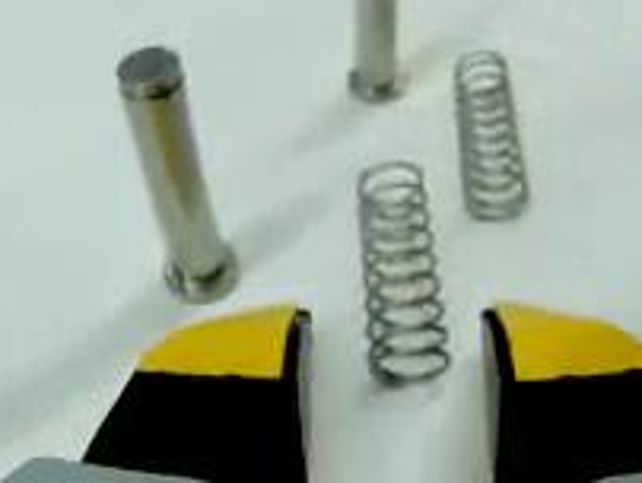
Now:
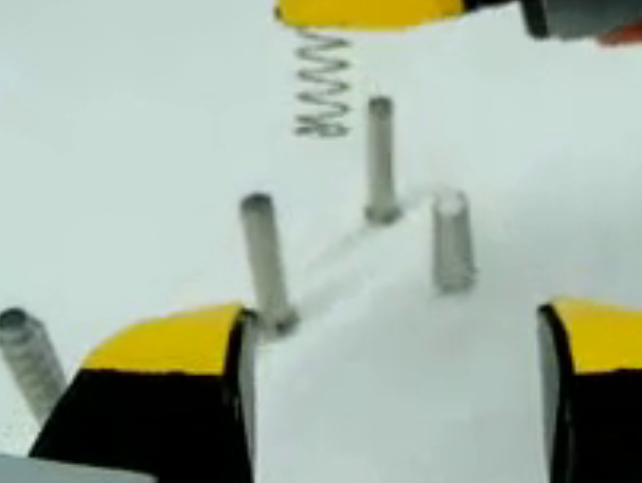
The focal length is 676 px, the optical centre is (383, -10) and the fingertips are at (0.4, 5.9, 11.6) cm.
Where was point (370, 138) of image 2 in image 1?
out of view
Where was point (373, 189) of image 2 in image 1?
[364, 46]
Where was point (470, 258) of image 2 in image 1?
[518, 161]
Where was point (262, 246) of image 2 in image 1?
[167, 134]
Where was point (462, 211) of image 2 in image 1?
[499, 83]
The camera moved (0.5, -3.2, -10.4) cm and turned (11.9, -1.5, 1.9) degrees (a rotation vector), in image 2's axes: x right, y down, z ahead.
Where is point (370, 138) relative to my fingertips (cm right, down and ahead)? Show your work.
In image 1: out of view, so can't triangulate
Depth ≈ 27.5 cm
Right of the camera = (x − centre x) × depth ÷ focal length = (370 − 383) × 27.5 ÷ 676 = -0.5 cm
Down from the camera = (y − centre y) × depth ÷ focal length = (138 − (-10)) × 27.5 ÷ 676 = 6.0 cm
Offset = (right, down, depth) − fingertips = (-0.5, 6.0, 27.5) − (0.4, 5.9, 11.6) = (-0.9, 0.1, 15.9) cm
Between the fingers? no
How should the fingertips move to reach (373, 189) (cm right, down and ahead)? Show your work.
In image 1: (364, 46)
Lens distortion: small
With the camera's turn undone = (364, 46) rotated by (-11.9, 1.5, -1.9) degrees = (386, 192)
Shift in x = 386 − 373 = 13 px
Pixels from centre = 386 − 383 = 3 px
Depth = (focal length × move right − pixels from centre × move ahead) ÷ shift = (676 × 0.5 − 3 × (-10.4)) ÷ 13 = (338 − (-31.2)) ÷ 13 = 369.2 ÷ 13 = 28.4 cm
Right of the camera ≈ -0.4 cm
Down from the camera ≈ 8.6 cm
Offset = (right, down, depth) − fingertips = (-0.4, 8.6, 28.4) − (0.4, 5.9, 11.6) = (-0.8, 2.7, 16.8) cm
Between the fingers? no
